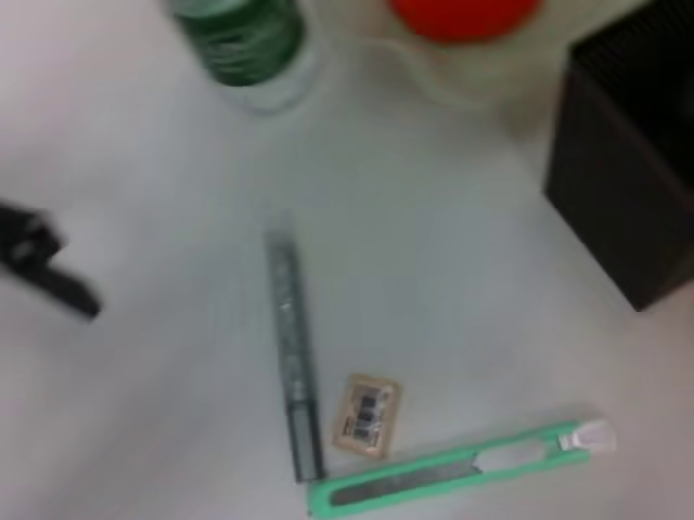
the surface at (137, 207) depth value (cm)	35.7
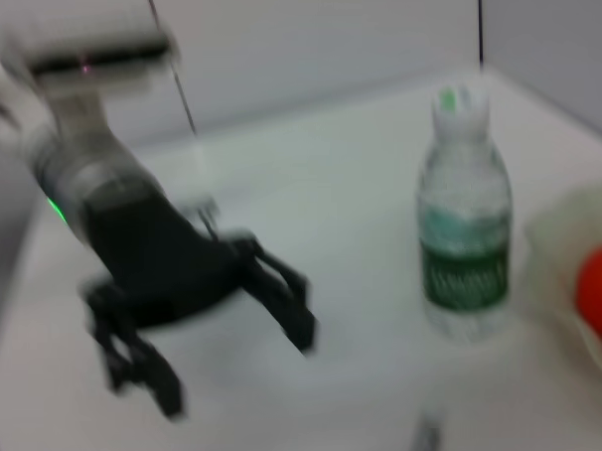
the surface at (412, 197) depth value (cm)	60.1
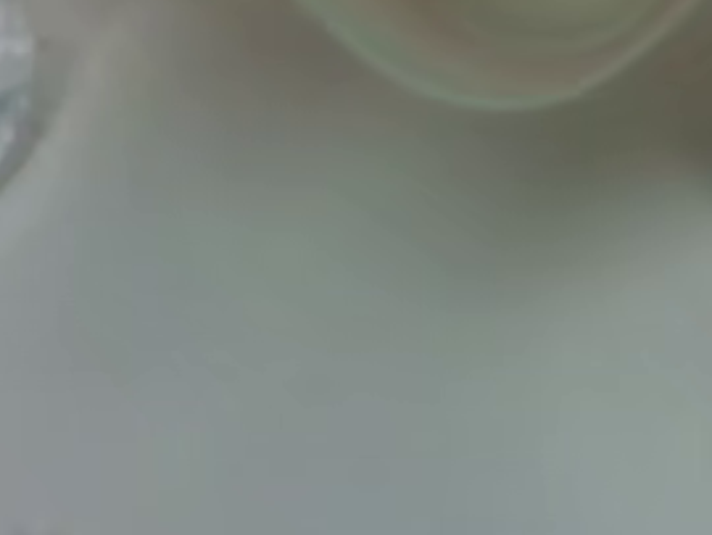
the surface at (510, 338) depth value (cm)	23.6
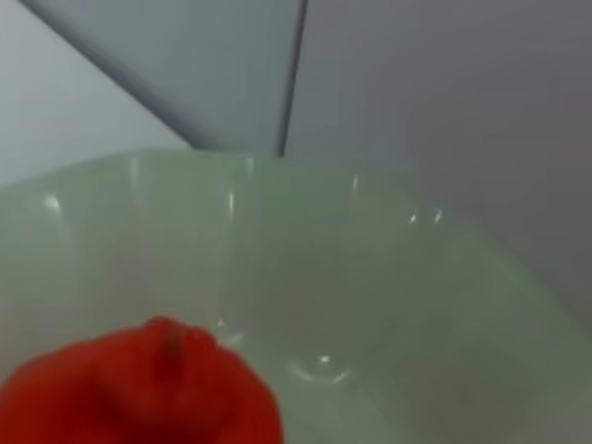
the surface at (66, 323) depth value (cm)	39.1
